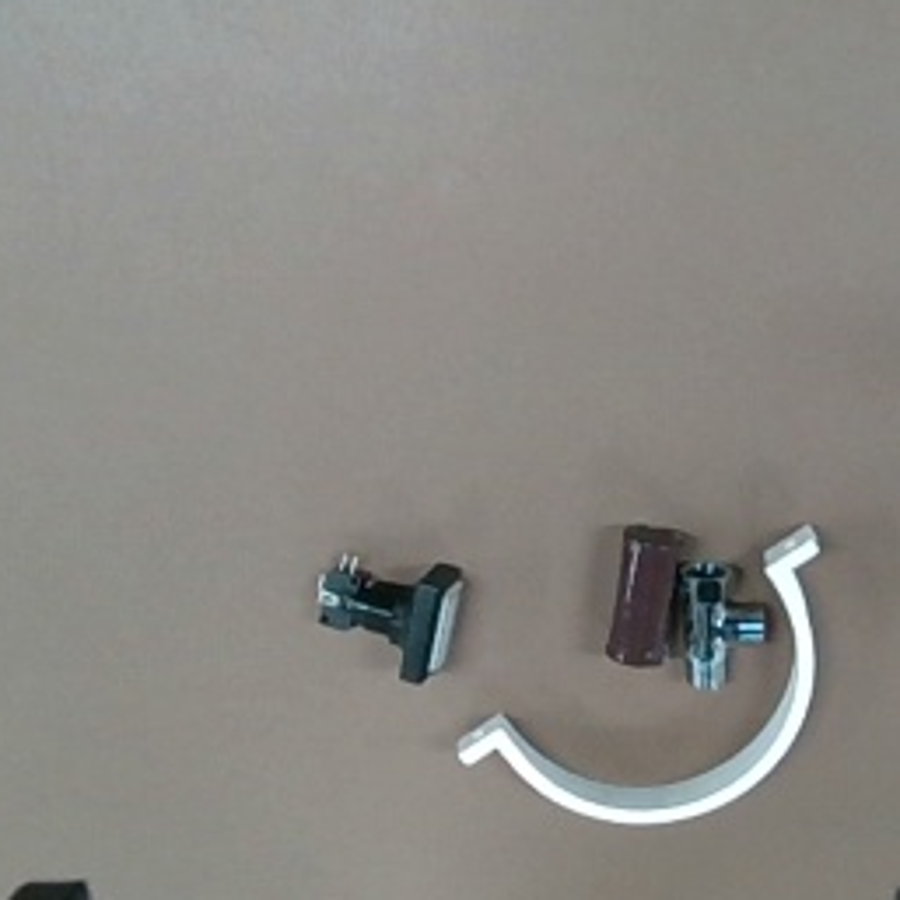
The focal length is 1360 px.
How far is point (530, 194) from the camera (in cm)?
60.7
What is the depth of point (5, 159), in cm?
61.2
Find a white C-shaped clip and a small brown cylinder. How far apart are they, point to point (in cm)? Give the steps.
White C-shaped clip: at (674, 803), depth ≈ 65.5 cm
Small brown cylinder: at (649, 544), depth ≈ 61.8 cm
Difference in the image plane ≈ 12.8 cm
Depth difference = 65.5 − 61.8 = 3.7 cm
Total distance = √(difference in the image plane² + depth difference²) = √(12.8² + 3.7²) = 13.3 cm
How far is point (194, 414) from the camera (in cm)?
63.7
